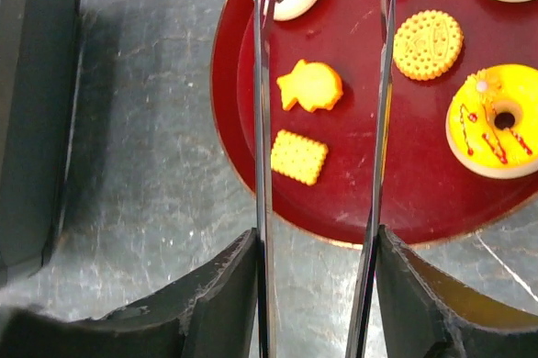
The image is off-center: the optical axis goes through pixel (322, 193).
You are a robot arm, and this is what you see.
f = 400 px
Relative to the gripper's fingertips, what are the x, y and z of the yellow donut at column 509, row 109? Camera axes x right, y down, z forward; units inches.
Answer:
4.4, -2.6, 3.2
